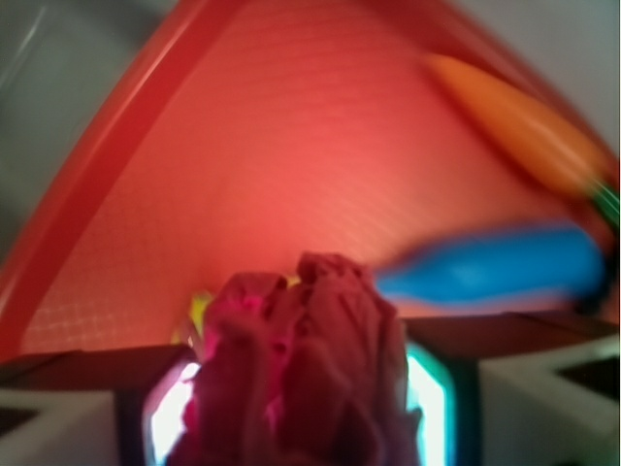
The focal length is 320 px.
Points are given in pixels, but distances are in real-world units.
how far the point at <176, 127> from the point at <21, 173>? approx. 3.3 in
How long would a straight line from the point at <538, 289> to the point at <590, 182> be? approx. 2.4 in
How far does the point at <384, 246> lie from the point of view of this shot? approx. 5.9 in
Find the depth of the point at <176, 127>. approx. 5.7 in
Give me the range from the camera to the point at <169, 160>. approx. 5.7 in
